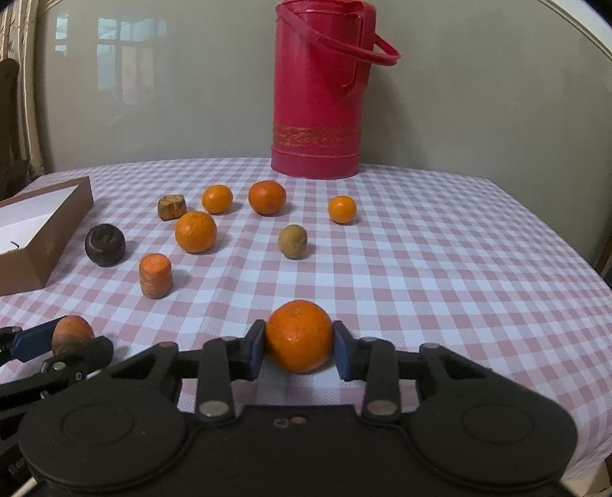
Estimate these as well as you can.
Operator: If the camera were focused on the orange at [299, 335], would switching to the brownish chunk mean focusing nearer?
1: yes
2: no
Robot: 2
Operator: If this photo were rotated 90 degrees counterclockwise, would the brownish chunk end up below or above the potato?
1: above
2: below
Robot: 2
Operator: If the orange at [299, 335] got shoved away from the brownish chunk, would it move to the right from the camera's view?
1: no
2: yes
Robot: 2
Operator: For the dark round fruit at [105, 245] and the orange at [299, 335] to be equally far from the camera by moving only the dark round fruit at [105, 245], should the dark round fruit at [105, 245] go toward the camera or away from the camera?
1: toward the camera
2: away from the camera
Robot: 1
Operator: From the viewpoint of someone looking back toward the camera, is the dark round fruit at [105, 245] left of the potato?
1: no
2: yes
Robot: 1
